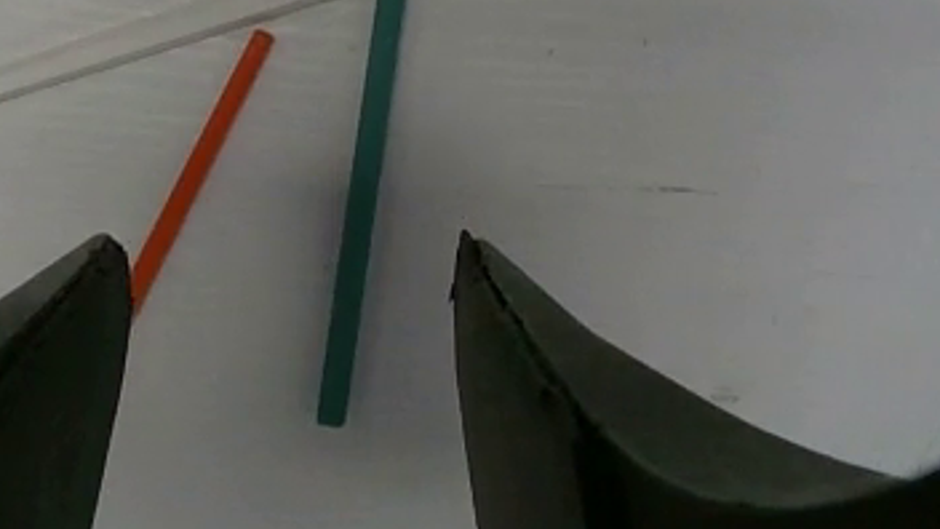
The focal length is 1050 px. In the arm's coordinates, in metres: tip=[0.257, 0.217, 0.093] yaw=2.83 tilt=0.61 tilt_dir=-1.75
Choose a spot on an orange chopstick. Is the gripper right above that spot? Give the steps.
Orange chopstick: at (230, 105)
Spot straight below the gripper: (338, 125)
Offset right in the picture ≈ -0.022 m
Offset up in the picture ≈ 0.004 m
Picture right, in the arm's axes = (cos(yaw), sin(yaw)) = (cos(2.83), sin(2.83)) = (-0.952, 0.307)
Picture up, in the arm's axes = (-sin(yaw), cos(yaw)) = (-0.307, -0.952)
Move = offset right · picture right + offset up · picture up = -0.022 · (-0.952, 0.307) + 0.004 · (-0.307, -0.952) = (0.020, -0.011) m
Target = tip + move = (0.257, 0.217) + (0.020, -0.011) = (0.277, 0.206) m
Length of the move = √(0.020² + (-0.011)²) = 0.023 m
Lined up (within 0.02 m)? 0.023 ≥ 0.02, so no
